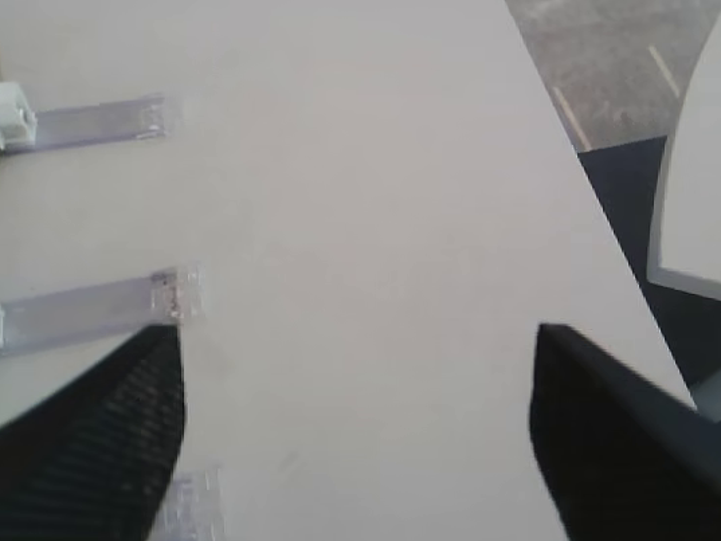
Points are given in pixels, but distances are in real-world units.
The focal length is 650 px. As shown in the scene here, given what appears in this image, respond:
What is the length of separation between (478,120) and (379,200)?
105mm

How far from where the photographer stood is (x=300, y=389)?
1.259 ft

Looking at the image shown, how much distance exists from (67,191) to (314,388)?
0.216 meters

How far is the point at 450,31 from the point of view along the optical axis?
52.3 cm

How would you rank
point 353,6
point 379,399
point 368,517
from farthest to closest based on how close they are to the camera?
point 353,6 > point 379,399 > point 368,517

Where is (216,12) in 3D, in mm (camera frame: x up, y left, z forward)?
(209, 117, 523)

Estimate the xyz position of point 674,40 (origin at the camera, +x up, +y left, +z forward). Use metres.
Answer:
(0.564, -0.771, 1.593)

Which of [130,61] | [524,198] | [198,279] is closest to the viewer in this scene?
[198,279]

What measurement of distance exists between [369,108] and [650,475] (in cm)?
43.0

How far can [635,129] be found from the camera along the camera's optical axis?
57.43 inches

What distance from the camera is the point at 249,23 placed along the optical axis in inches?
20.41

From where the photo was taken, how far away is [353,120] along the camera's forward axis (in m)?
0.477

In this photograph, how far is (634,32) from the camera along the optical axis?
1.602 metres

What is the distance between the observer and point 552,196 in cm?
45.2

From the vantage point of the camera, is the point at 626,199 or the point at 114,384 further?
the point at 626,199

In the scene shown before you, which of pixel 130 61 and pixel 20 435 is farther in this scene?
pixel 130 61

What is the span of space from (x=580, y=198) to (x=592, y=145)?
1066 millimetres

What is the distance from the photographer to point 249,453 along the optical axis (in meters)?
0.366

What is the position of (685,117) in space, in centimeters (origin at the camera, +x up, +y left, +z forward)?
(13.2, -28.0, 56.3)

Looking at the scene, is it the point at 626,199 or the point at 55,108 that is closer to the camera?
the point at 55,108

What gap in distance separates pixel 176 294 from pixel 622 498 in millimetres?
353

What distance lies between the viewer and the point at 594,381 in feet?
0.315

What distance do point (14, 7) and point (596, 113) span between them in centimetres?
126.5
